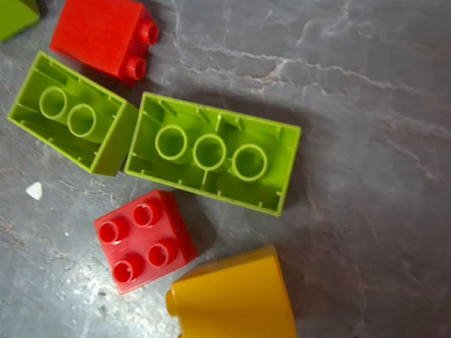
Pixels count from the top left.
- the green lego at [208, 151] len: 6.5 cm.
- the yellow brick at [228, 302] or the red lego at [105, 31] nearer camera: The yellow brick.
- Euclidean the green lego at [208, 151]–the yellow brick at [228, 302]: 5.6 cm.
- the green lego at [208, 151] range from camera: 12.1 cm.
